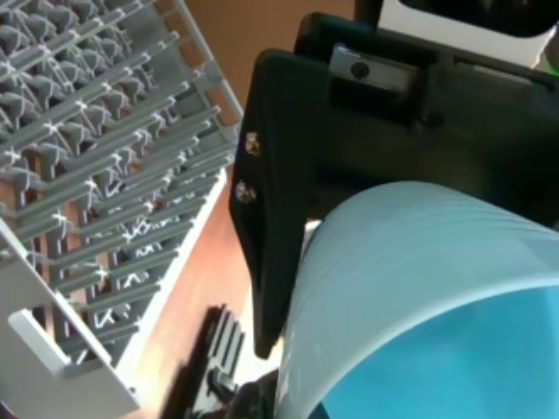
**Question:** What's the depth of point column 465, row 392 in this frame (centimeters)?
**Answer:** Looks like 13.3 centimeters.

**Question:** Tell me: point column 132, row 310 or point column 352, row 166, which is nearer the camera?
**Answer:** Should be point column 352, row 166.

**Question:** Which one is more distant from the lens: point column 189, row 272 or point column 44, row 129?
**Answer:** Farther: point column 189, row 272

